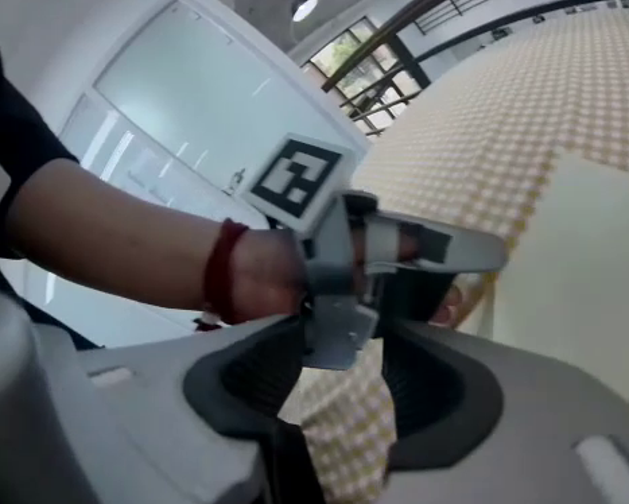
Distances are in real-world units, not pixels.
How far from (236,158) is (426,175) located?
1.45 m

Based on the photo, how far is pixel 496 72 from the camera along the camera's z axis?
20.7 cm

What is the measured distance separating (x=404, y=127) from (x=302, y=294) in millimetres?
478

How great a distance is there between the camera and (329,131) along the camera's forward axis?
1487mm

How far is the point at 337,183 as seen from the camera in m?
0.11

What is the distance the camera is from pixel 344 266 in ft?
0.37

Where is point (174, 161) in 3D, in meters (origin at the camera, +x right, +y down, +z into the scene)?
(-1.015, -0.595, 1.222)

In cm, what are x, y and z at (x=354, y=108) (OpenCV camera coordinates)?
(98.8, -378.1, 443.2)

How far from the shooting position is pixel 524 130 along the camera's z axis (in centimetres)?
14.6

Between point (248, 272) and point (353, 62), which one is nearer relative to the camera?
point (248, 272)

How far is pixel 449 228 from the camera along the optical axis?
11.1cm

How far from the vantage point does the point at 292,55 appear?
3.28 metres

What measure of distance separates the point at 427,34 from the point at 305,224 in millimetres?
8436

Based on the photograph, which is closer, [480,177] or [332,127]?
[480,177]

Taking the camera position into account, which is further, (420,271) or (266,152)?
(266,152)

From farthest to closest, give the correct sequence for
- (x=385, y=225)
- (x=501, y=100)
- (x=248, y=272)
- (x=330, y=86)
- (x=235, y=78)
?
(x=330, y=86)
(x=235, y=78)
(x=501, y=100)
(x=248, y=272)
(x=385, y=225)

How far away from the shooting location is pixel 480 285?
0.15 meters

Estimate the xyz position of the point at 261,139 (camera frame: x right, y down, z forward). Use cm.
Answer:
(-41.9, -82.7, 136.8)

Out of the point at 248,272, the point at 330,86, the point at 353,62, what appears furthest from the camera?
the point at 330,86

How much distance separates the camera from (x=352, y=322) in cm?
12.7

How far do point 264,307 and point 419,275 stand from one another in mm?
112

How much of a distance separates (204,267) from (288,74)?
66.08 inches

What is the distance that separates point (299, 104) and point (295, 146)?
1619 millimetres
